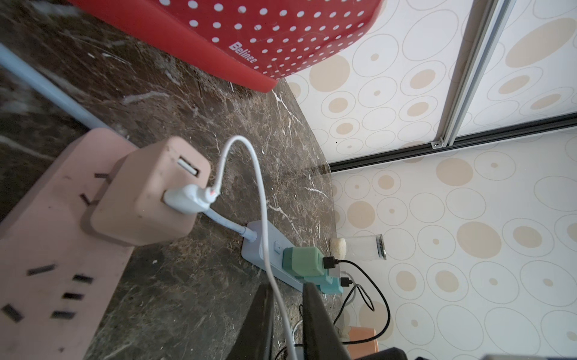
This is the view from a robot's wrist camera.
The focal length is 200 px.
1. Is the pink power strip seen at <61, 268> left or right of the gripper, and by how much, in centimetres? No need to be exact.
left 9
